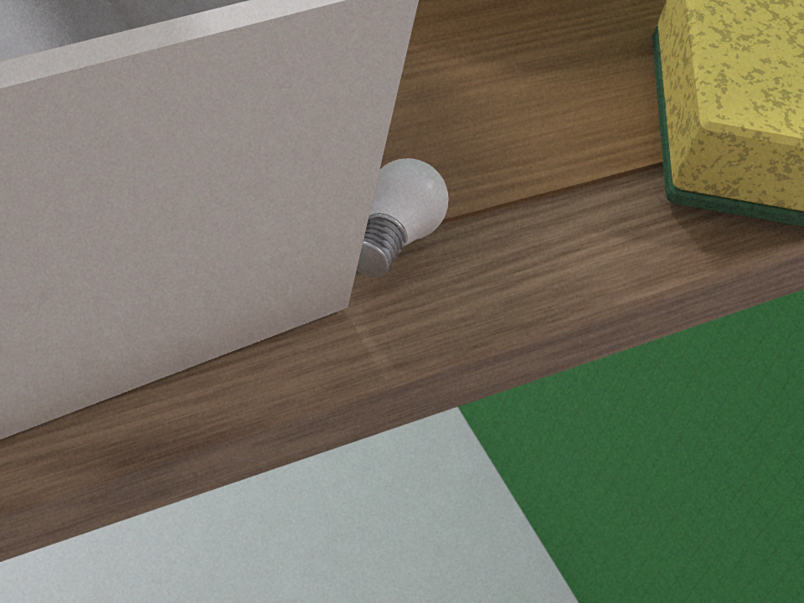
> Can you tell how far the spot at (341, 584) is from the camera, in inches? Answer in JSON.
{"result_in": 47.9}
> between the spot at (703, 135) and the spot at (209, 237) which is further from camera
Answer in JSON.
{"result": "spot at (703, 135)"}
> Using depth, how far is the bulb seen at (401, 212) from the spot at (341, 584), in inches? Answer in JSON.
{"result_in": 34.1}
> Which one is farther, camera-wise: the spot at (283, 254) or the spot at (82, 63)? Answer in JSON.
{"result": "spot at (283, 254)"}
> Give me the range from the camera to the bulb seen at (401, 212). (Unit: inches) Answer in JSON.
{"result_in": 15.7}
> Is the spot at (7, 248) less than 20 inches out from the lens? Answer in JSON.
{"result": true}
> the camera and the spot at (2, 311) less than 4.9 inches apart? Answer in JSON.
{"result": false}
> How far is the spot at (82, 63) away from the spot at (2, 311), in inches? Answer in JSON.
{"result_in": 2.8}
